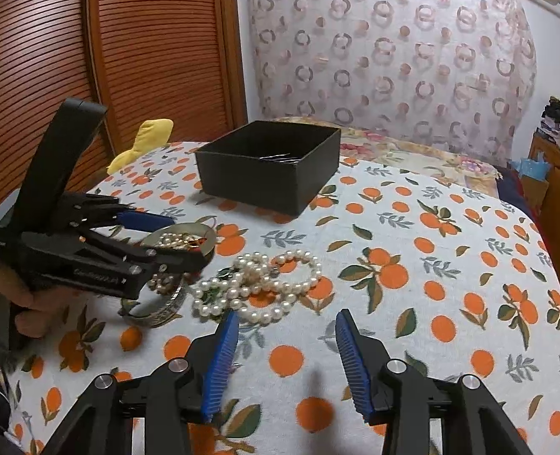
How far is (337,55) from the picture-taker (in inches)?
65.47

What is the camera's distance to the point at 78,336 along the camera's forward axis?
0.503ft

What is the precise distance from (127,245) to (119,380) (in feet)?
0.304

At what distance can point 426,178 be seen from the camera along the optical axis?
31.4 centimetres

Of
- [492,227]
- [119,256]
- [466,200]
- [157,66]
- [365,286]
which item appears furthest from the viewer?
[157,66]

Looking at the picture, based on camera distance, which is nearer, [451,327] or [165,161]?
[451,327]

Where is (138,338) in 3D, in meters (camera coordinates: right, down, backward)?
(-0.103, 0.077, -0.155)

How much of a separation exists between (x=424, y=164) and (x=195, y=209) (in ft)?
3.536

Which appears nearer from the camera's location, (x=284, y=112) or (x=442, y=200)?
(x=442, y=200)

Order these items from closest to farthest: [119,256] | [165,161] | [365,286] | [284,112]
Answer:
1. [119,256]
2. [365,286]
3. [165,161]
4. [284,112]

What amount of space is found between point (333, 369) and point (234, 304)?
0.250 ft

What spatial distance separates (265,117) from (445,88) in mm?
1566

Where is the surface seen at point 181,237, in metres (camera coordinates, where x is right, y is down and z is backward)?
(-0.089, 0.008, -0.225)

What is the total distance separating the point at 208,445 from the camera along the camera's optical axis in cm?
9.9

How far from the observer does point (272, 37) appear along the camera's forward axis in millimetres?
1771

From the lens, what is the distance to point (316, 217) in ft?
0.828

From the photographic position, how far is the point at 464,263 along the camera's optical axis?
0.619 feet

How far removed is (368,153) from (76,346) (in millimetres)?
1193

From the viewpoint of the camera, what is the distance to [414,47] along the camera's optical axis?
1.362m

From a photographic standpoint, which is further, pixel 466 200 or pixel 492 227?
pixel 466 200

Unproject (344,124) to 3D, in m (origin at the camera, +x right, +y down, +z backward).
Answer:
(0.523, -0.856, -1.984)

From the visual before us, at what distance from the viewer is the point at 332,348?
145 mm

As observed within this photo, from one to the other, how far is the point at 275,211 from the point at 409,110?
76.06 inches
